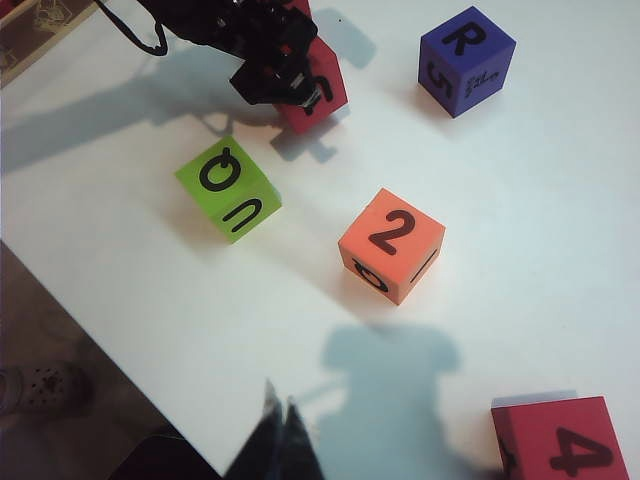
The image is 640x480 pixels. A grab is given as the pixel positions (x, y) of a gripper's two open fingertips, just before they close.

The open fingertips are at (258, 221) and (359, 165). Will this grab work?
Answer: No

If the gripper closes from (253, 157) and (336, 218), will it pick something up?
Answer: No

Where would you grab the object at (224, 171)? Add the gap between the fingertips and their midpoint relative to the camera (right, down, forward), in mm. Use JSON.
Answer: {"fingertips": [[194, 222], [269, 165]], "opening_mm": 74, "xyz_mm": [-74, -35, 360]}

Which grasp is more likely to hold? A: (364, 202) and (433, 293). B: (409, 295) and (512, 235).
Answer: A

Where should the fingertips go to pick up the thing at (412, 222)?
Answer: [[362, 306], [425, 205]]

